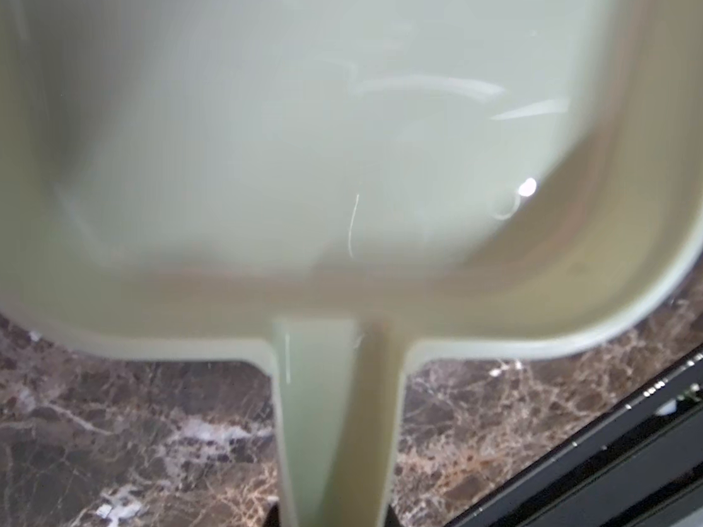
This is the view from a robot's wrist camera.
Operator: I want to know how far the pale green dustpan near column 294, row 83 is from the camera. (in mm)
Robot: 83 millimetres
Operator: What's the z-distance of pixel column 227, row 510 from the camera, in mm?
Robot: 135 millimetres
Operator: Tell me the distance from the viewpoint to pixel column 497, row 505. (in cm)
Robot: 14.4 centimetres
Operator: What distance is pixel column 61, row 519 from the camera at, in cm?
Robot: 13.0 centimetres
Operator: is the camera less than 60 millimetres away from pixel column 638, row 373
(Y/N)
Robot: N
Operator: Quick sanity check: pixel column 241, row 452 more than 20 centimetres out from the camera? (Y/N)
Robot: N
